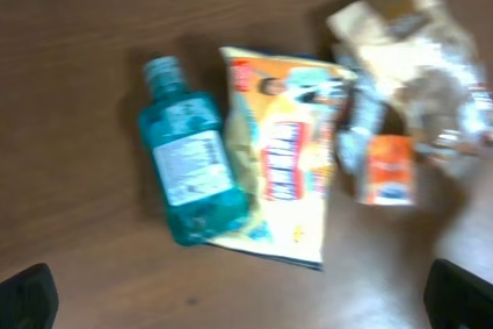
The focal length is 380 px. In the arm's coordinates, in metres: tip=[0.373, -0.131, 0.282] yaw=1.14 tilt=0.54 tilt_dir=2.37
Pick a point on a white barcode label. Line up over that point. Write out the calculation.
White barcode label: pixel (189, 159)
Spot straight below the gripper: (185, 199)
Offset right in the picture ≈ 0.003 m
Offset up in the picture ≈ 0.037 m
Picture right, in the arm's axes = (cos(yaw), sin(yaw)) = (cos(1.14), sin(1.14)) = (0.418, 0.909)
Picture up, in the arm's axes = (-sin(yaw), cos(yaw)) = (-0.909, 0.418)
Move = offset right × picture right + offset up × picture up = 0.003 × (0.418, 0.909) + 0.037 × (-0.909, 0.418) = (-0.032, 0.018) m
New position = tip + move = (0.373, -0.131) + (-0.032, 0.018) = (0.341, -0.113) m
Distance to move = √((-0.032)² + 0.018²) = 0.037 m
Lined up before the move (within 0.02 m)? 0.037 ≥ 0.02, so no
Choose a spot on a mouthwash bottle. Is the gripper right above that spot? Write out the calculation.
Mouthwash bottle: pixel (179, 121)
Spot straight below the gripper: (185, 199)
Offset right in the picture ≈ -0.007 m
Offset up in the picture ≈ 0.071 m
Picture right, in the arm's axes = (cos(yaw), sin(yaw)) = (cos(1.14), sin(1.14)) = (0.418, 0.909)
Picture up, in the arm's axes = (-sin(yaw), cos(yaw)) = (-0.909, 0.418)
Move = offset right × picture right + offset up × picture up = -0.007 × (0.418, 0.909) + 0.071 × (-0.909, 0.418) = (-0.067, 0.023) m
New position = tip + move = (0.373, -0.131) + (-0.067, 0.023) = (0.306, -0.108) m
Distance to move = √((-0.067)² + 0.023²) = 0.071 m
Lined up (within 0.02 m)? 0.071 ≥ 0.02, so no
